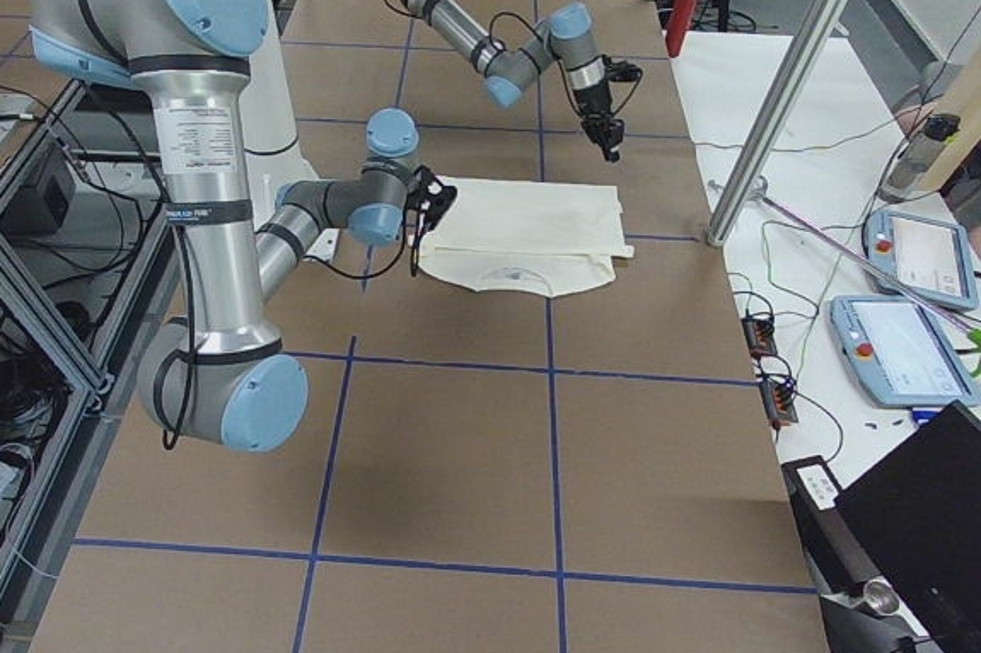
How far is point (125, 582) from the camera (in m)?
1.003
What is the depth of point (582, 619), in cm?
96.7
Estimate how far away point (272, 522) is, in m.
1.057
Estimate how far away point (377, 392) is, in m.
1.207
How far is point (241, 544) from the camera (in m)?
1.033
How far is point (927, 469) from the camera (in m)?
0.839
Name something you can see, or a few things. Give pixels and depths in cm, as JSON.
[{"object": "grey aluminium frame post", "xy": [824, 11], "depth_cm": 102.1}, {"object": "small orange-black electronics module", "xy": [758, 333], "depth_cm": 138.4}, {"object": "white-tipped reacher grabber stick", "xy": [811, 227], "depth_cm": 158.5}, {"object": "red cylinder", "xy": [684, 7], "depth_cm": 199.0}]
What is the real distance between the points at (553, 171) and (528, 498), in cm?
90.6
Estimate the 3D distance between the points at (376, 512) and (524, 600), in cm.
28.1
